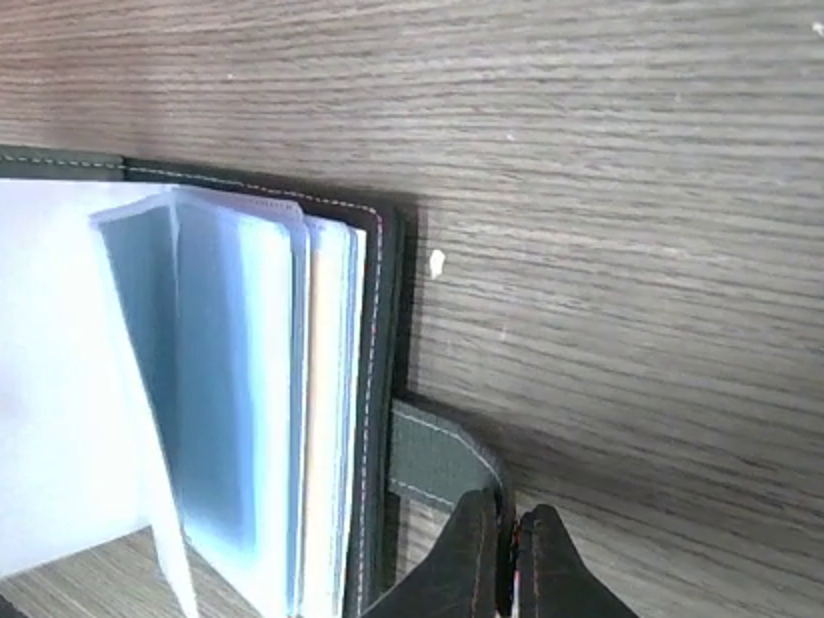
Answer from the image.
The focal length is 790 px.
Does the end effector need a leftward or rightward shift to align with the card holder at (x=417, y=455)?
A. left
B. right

A.

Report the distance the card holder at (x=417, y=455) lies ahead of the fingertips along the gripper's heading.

18 mm

